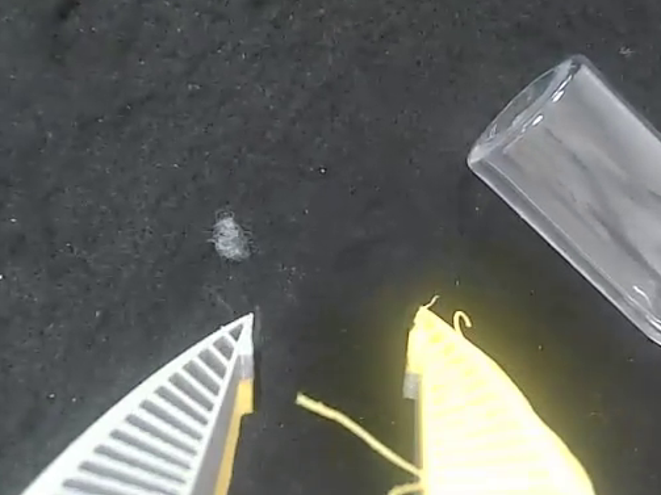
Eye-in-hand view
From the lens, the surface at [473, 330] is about 18.3 cm away.
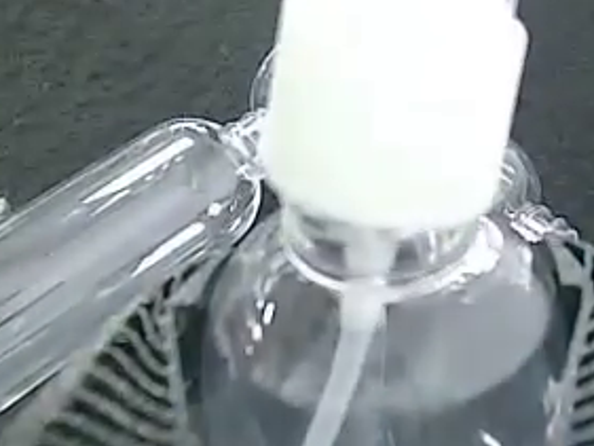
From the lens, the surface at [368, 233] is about 9.9 cm away.
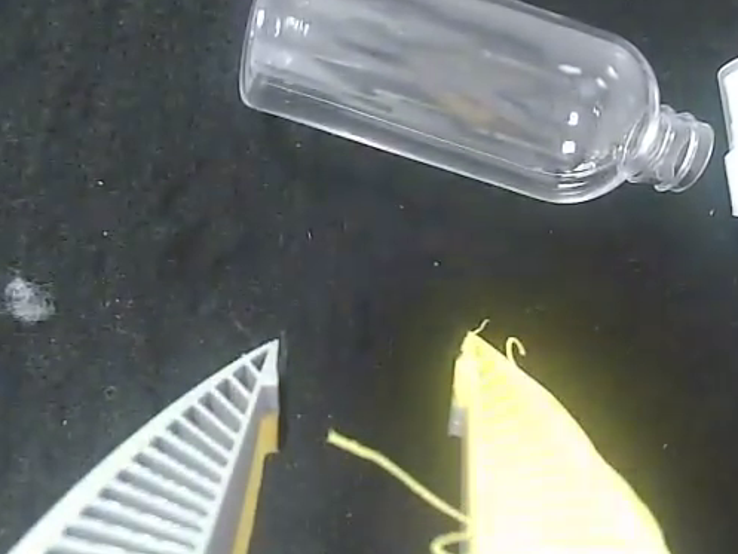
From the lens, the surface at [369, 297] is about 17.9 cm away.
